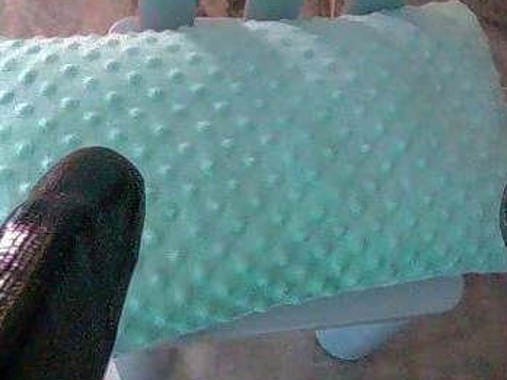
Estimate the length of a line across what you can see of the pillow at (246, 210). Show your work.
Actual size ≈ 24.2 cm
Edge pixels: (229, 19), (257, 332)
Size in the image = sqrt((257 - 229)^2 + (332 - 19)^2) = 314 px
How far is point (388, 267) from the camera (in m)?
0.420
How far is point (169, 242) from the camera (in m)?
0.374
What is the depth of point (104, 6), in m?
0.860
